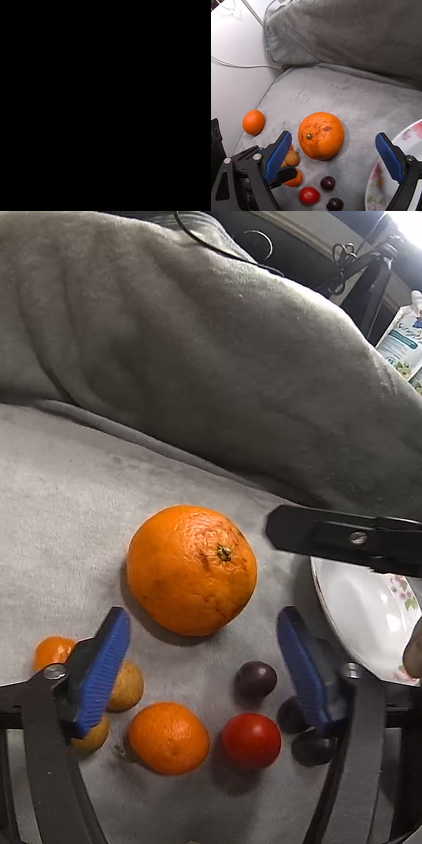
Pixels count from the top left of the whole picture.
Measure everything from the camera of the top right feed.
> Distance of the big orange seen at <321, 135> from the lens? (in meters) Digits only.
0.143
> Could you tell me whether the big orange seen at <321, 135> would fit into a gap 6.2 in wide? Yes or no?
yes
